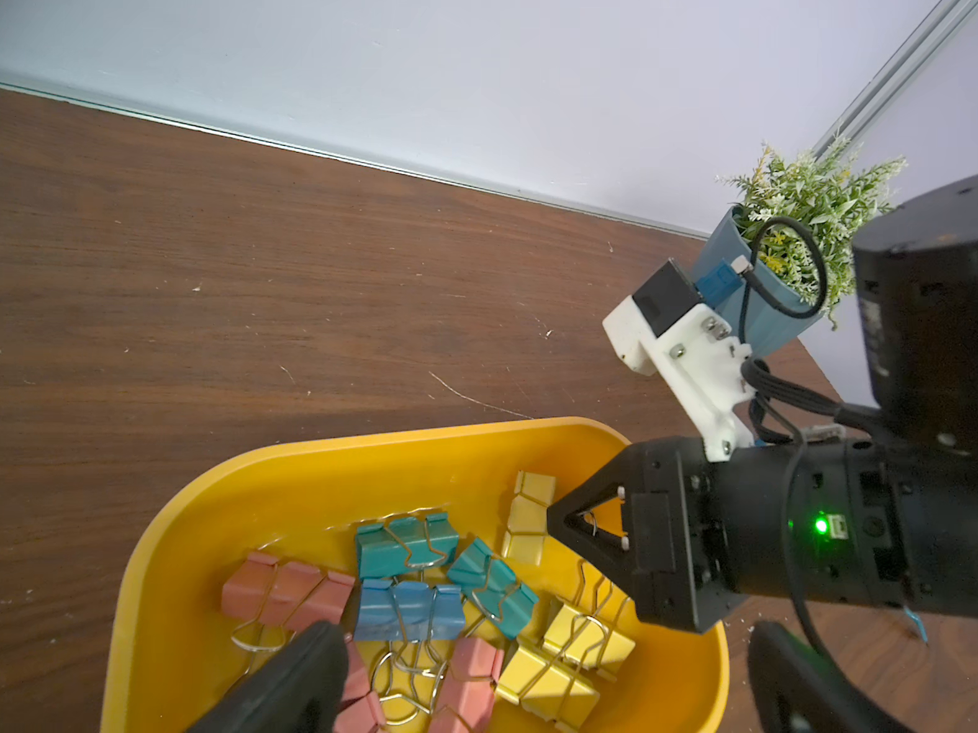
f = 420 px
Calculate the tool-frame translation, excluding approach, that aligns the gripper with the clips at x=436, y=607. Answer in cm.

5.5 left; 10.5 down

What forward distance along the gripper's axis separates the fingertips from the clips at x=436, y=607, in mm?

86

